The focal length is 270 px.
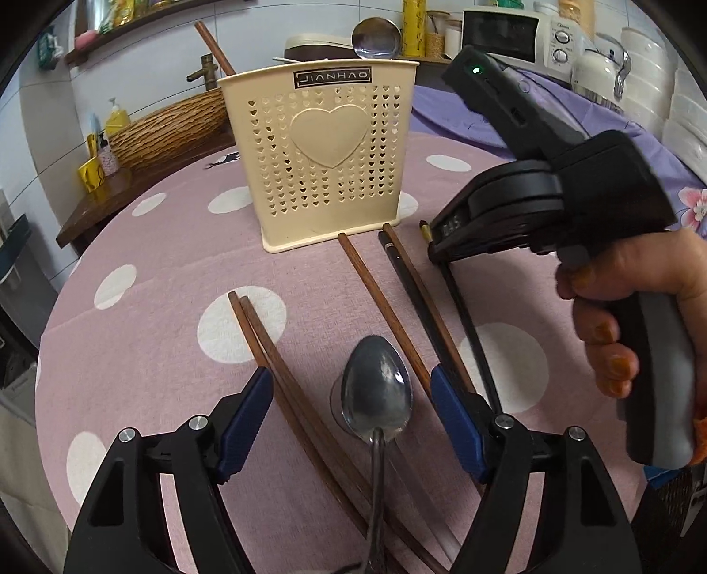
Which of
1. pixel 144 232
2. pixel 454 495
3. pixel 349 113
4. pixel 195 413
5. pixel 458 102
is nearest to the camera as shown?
pixel 454 495

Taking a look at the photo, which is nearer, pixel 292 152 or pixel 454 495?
pixel 454 495

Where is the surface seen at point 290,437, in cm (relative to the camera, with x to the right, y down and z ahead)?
(-3.5, 7.7, 13.2)

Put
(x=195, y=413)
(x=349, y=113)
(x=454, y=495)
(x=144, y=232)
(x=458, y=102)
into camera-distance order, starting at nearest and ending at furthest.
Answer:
(x=454, y=495)
(x=195, y=413)
(x=349, y=113)
(x=144, y=232)
(x=458, y=102)

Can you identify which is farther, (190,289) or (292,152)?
(190,289)

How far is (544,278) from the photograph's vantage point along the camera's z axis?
0.671ft

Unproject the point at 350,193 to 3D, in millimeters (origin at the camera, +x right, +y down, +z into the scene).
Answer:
(-2, -86, 214)

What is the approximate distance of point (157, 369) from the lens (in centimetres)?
15.6

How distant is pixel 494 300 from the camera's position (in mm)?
191

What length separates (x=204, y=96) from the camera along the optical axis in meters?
0.44

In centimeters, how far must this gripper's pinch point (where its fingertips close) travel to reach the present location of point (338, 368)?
3.2

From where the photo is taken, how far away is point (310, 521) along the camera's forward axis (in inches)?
3.96

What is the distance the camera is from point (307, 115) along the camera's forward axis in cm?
15.1

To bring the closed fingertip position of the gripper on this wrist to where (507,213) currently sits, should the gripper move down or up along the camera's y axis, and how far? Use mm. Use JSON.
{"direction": "up", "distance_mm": 63}

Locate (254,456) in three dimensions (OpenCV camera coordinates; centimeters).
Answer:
(-5.4, 8.8, 12.3)

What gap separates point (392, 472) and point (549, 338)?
0.487 feet

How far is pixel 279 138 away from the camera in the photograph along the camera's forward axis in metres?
0.16

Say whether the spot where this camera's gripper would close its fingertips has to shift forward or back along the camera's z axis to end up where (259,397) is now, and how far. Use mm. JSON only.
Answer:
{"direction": "back", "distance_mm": 32}

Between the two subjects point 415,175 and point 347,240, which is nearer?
point 347,240

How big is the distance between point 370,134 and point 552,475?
22.2 cm

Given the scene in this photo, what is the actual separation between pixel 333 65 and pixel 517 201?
0.478 ft

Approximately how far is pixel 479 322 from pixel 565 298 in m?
0.08

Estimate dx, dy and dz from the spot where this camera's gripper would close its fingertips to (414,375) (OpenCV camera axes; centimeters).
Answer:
(3.7, 1.2, 2.5)

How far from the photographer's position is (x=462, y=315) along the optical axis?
181mm

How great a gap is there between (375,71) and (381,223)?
140mm

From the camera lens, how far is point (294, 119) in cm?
15.1

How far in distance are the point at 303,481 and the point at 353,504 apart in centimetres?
2.8
